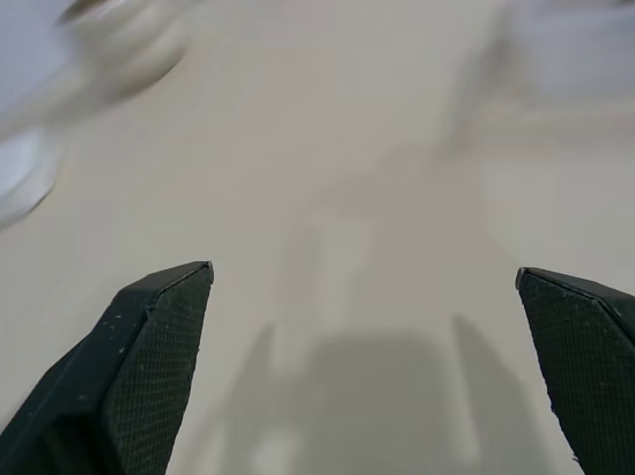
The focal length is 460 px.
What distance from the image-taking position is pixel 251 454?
196 millimetres

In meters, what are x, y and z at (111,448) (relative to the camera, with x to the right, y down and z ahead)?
(-0.028, 0.029, 0.062)

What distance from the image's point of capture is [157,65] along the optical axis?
486mm

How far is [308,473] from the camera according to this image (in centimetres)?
18.0

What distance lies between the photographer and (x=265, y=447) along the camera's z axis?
0.641ft

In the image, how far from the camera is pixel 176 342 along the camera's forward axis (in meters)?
0.082

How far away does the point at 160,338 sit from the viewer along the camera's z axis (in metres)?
0.074

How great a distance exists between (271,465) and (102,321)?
0.145 m

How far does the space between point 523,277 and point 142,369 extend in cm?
8.2

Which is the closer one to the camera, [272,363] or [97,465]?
[97,465]

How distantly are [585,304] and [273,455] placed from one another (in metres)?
0.156

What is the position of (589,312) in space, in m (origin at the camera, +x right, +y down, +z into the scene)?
(0.046, 0.013, 0.075)

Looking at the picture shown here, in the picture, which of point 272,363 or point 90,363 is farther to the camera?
point 272,363

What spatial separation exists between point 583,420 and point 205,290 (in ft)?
0.258

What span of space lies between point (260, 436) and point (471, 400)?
93 mm

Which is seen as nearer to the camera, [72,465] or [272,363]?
[72,465]

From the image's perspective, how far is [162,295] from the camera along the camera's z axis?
0.252 feet

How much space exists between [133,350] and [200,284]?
3.5 centimetres

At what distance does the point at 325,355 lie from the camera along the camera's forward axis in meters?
0.213

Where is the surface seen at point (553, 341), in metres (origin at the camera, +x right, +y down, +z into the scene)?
(0.047, 0.021, 0.087)

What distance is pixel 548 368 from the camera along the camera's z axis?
8.9 cm
